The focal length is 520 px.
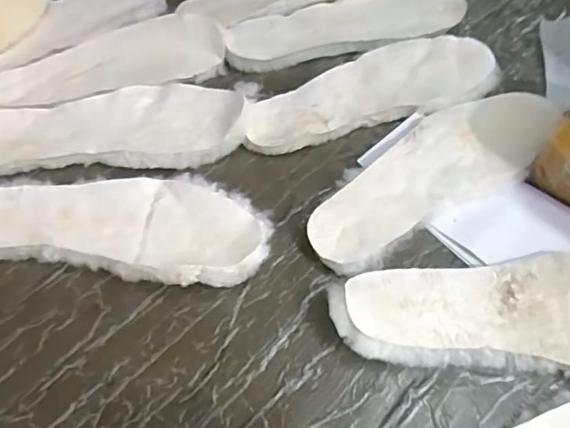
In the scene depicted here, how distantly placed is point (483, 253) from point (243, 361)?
222mm

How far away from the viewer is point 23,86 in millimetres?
550

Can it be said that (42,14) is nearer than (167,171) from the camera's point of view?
No

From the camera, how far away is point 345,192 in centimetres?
46.0

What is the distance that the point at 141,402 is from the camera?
38.9cm

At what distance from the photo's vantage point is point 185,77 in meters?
0.554

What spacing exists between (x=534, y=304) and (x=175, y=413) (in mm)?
284

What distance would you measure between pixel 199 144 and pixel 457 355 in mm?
291

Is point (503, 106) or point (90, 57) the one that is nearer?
point (503, 106)

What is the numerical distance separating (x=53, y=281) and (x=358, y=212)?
0.266 metres

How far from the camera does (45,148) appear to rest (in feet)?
1.638

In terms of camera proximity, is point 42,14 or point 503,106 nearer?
point 503,106

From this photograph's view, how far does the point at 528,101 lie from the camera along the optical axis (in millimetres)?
516

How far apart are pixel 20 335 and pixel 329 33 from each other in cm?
41.7

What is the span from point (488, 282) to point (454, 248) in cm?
4.4

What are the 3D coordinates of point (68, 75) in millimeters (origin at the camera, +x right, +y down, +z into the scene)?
(-231, -147, 557)

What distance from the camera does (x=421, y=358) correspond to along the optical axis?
1.286 feet

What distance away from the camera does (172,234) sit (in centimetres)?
44.6

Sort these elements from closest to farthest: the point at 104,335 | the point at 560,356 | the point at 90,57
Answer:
the point at 560,356
the point at 104,335
the point at 90,57

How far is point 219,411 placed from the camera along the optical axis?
38.6 centimetres

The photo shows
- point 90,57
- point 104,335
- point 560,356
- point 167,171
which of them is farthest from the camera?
point 90,57

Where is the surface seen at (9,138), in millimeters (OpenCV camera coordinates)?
(-268, -73, 507)

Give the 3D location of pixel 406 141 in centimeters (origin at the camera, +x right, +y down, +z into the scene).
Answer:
(11.3, -6.8, 48.6)
